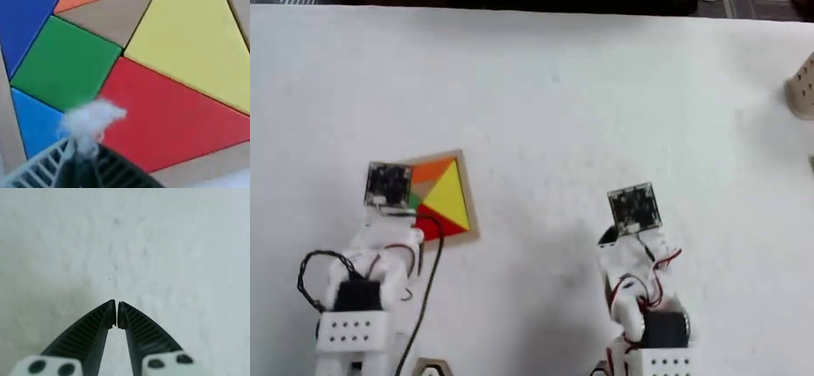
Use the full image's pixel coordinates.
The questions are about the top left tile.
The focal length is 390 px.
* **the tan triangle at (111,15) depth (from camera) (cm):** 16.8
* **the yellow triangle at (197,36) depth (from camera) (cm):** 16.5
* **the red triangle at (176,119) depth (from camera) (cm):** 15.8
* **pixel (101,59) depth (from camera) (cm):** 16.3
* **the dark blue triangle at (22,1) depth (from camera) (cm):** 17.1
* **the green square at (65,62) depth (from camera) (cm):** 16.4
